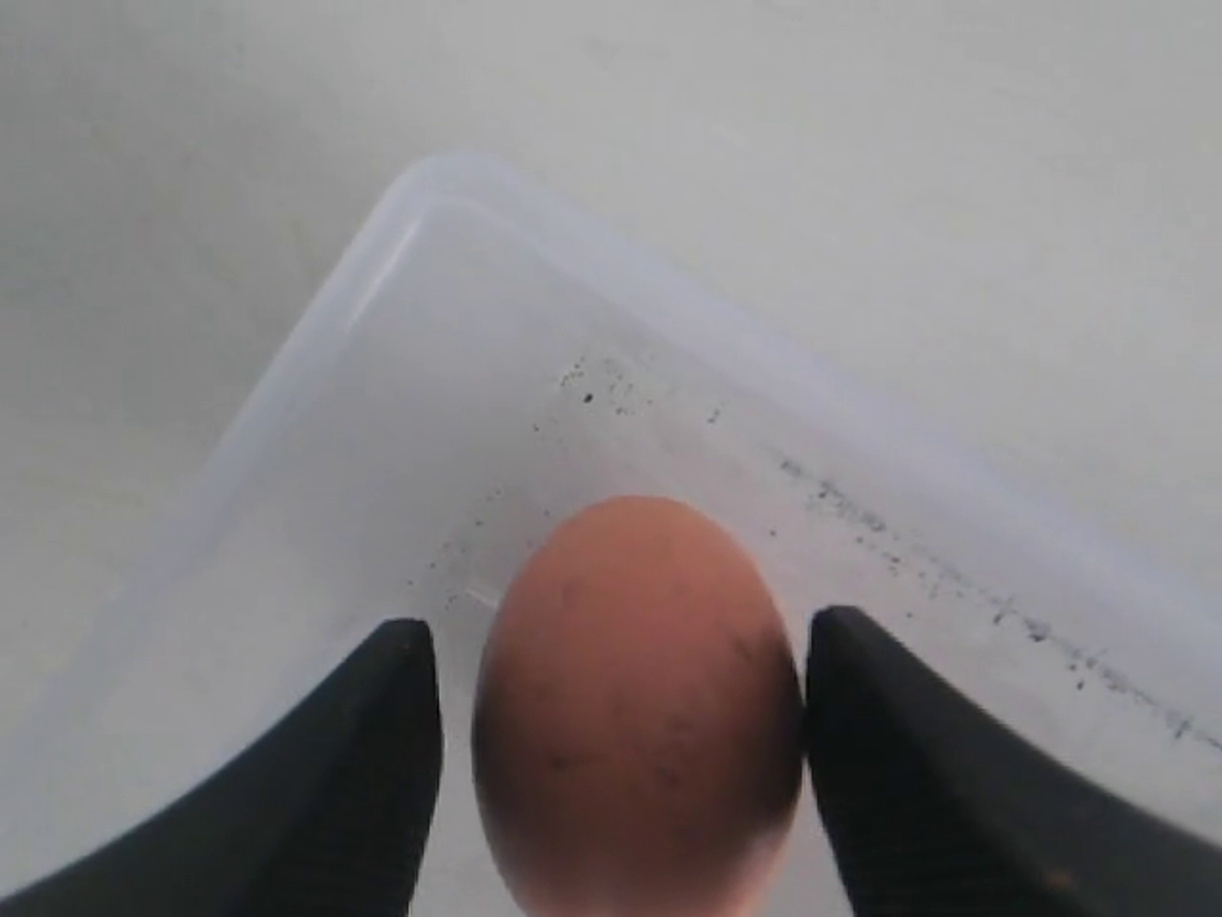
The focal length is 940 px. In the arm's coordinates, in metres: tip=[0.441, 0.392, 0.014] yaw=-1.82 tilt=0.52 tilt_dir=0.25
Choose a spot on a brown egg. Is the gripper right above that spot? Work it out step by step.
Brown egg: at (638, 744)
Spot straight below the gripper: (620, 686)
Offset right in the picture: about 0.005 m
Offset up in the picture: about -0.004 m
Picture right, in the arm's axes = (cos(yaw), sin(yaw)) = (cos(-1.82), sin(-1.82)) = (-0.247, -0.969)
Picture up, in the arm's axes = (-sin(yaw), cos(yaw)) = (0.969, -0.247)
Move = offset right * picture right + offset up * picture up = 0.005 * (-0.247, -0.969) + (-0.004) * (0.969, -0.247) = (-0.005, -0.004) m
New position = tip + move = (0.441, 0.392) + (-0.005, -0.004) = (0.436, 0.388) m
Length of the move = sqrt((-0.005)^2 + (-0.004)^2) = 0.006 m
Lined up (within 0.02 m)? 0.006 < 0.02, so yes
